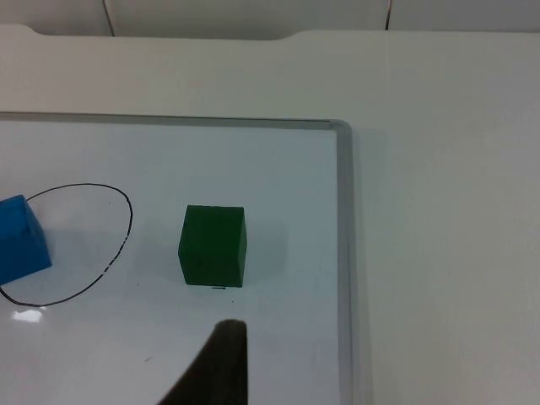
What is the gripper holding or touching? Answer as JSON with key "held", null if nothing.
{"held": null}
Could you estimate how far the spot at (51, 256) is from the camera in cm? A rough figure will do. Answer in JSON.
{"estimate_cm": 46}
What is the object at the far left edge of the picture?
It is a blue block.
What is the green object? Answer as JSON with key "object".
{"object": "cube"}
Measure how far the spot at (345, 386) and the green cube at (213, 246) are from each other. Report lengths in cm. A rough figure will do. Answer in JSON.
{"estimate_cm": 14}
